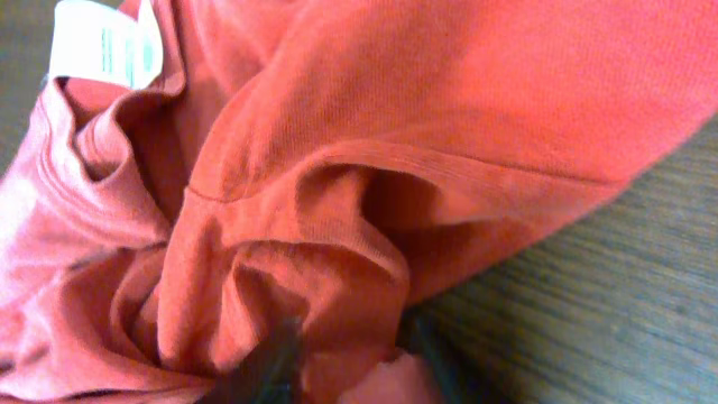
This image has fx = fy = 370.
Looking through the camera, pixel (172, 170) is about 0.14 m away.
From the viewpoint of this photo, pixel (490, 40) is 0.07 m away.
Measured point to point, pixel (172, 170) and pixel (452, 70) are 0.11 m apart.
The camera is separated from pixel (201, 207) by 0.10 m.
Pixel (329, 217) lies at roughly 0.08 m from the camera.
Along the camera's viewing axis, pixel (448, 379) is 0.06 m out.
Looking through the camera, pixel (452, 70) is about 0.08 m away.
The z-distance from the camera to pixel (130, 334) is 0.13 m.
